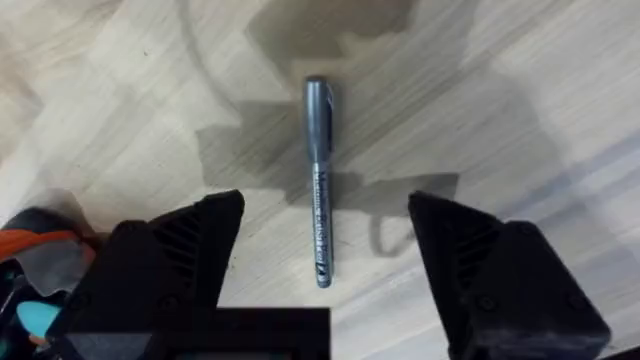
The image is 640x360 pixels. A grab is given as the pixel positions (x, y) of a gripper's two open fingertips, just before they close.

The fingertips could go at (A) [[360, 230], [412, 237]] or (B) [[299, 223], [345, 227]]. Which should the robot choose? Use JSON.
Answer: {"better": "B", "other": "misses"}

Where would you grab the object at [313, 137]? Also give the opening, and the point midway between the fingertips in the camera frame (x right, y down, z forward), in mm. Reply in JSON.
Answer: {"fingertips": [[295, 192], [349, 195]], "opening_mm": 32, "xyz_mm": [-1, 11, 217]}

